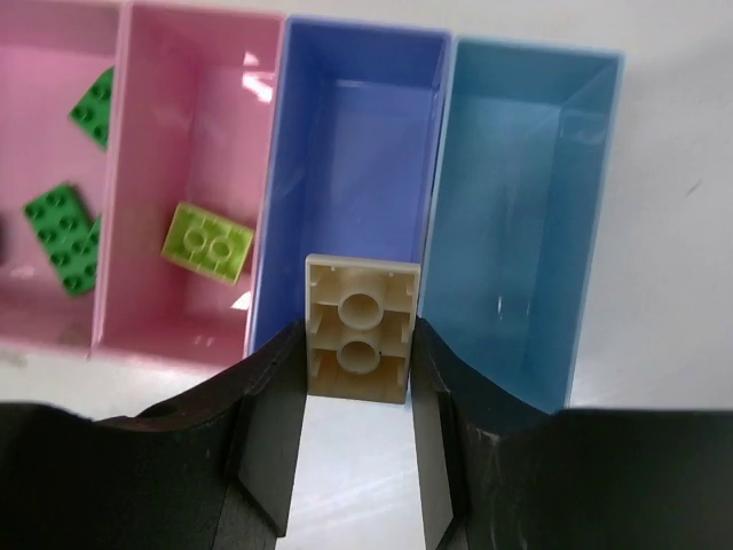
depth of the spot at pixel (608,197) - 264 millimeters
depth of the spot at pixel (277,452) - 99 millimeters
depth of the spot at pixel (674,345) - 266 millimeters
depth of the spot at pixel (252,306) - 206 millimeters
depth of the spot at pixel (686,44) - 257 millimeters
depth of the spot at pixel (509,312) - 267 millimeters
